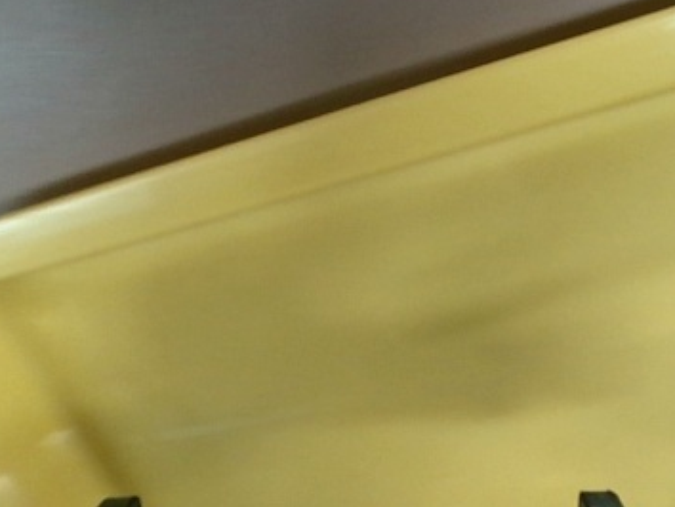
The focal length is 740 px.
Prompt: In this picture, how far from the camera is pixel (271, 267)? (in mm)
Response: Depth: 206 millimetres.

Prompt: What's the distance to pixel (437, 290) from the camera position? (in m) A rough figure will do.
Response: Approximately 0.20 metres.

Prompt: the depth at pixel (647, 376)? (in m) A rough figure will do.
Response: 0.20 metres.

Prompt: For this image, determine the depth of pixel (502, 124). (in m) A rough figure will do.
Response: Roughly 0.16 metres from the viewpoint.

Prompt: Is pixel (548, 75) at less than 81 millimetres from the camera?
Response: No

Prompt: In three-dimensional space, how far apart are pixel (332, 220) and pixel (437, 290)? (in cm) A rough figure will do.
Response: The distance is about 3 centimetres.

